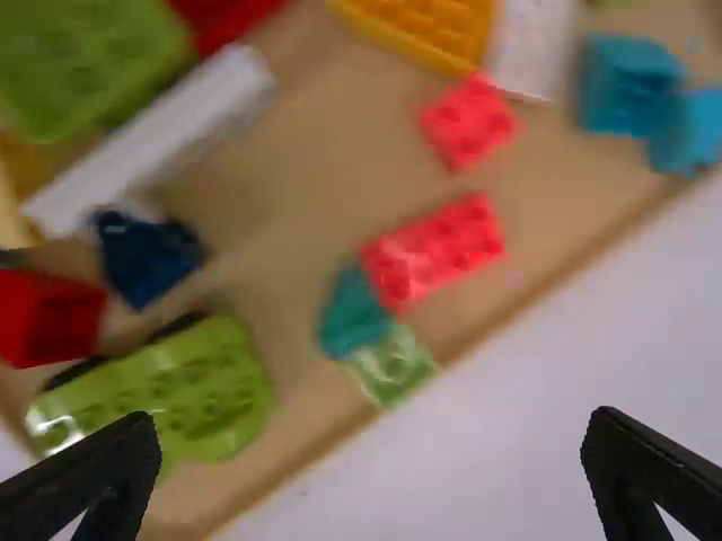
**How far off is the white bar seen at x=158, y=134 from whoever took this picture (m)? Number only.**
0.158

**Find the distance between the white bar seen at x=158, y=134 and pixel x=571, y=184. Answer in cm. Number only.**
18.3

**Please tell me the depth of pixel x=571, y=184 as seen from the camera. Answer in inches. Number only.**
8.4

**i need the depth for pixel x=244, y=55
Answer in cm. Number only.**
15.7

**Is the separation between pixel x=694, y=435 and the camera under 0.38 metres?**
Yes

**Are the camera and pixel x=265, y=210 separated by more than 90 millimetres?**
Yes

